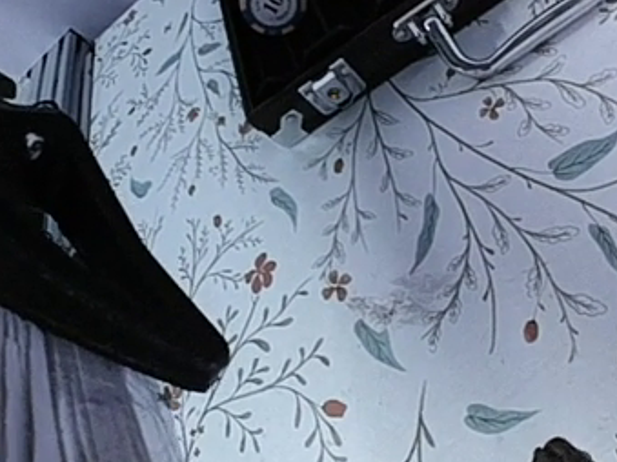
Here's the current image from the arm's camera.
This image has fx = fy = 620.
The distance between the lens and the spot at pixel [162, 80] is 44 centimetres.
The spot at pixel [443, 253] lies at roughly 25 centimetres from the camera.
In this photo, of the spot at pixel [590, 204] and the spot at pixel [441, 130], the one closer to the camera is the spot at pixel [590, 204].
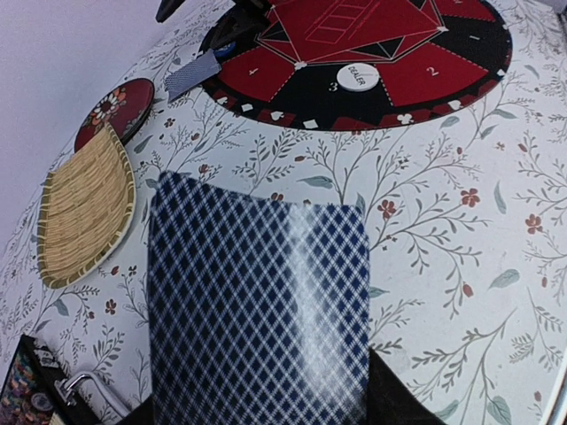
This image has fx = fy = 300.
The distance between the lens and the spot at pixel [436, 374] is 17 centimetres.
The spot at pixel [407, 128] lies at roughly 26 centimetres from the camera.
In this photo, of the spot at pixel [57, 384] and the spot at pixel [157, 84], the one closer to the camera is the spot at pixel [57, 384].
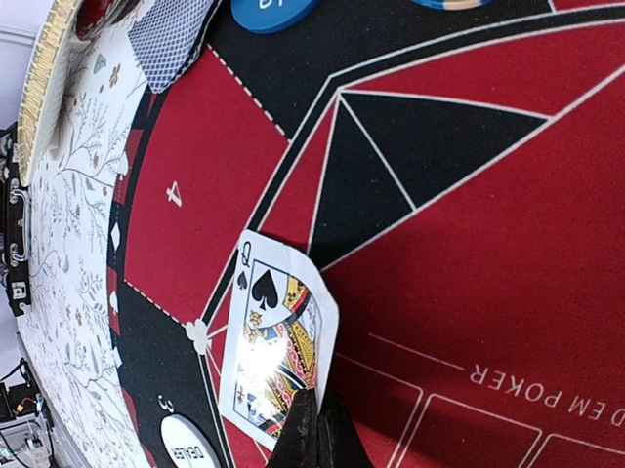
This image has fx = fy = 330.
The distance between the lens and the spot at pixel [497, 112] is 7 centimetres.
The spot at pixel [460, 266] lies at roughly 8 centimetres from the camera.
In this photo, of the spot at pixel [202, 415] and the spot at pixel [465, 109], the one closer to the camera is the spot at pixel [465, 109].
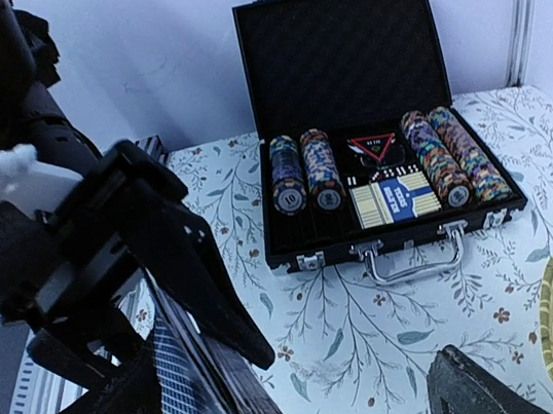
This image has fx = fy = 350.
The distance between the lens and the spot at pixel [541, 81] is 50 centimetres.
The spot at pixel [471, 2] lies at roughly 47 centimetres from the camera.
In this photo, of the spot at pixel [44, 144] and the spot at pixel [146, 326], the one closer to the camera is the spot at pixel [44, 144].
